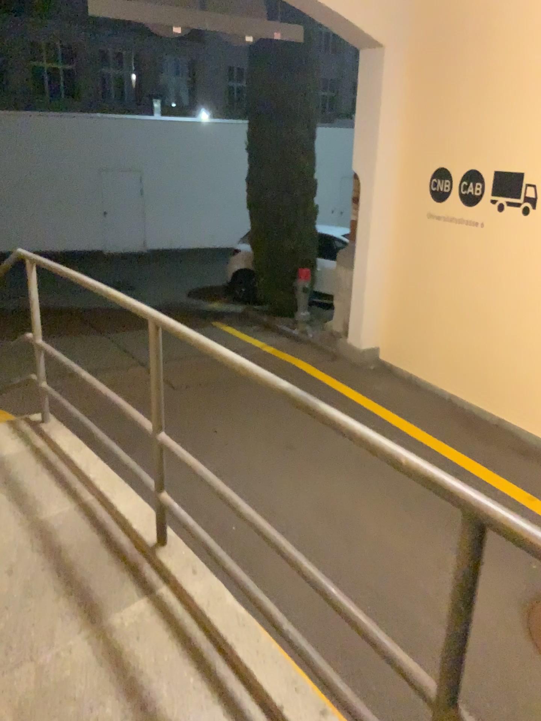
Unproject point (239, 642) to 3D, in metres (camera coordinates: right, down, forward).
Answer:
(-0.09, 0.91, 1.90)

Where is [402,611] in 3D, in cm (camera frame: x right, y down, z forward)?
(71, 138, 323)

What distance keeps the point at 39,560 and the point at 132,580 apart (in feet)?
1.22

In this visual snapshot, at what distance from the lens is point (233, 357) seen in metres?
1.59

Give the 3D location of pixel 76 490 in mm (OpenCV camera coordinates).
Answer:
(-857, 610, 2684)

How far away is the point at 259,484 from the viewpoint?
4.54 metres

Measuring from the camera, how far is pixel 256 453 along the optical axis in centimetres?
492

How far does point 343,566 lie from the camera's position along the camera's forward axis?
11.9 ft

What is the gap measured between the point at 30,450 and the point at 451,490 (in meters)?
2.50

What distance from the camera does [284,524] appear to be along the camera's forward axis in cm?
406

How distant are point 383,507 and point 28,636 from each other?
276cm

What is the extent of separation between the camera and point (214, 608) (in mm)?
2037

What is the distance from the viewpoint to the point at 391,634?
3041 mm

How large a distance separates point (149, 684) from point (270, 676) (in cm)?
35

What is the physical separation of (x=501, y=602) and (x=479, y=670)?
566 mm

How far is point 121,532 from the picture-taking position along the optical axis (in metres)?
2.40

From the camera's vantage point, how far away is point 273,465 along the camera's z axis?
187 inches
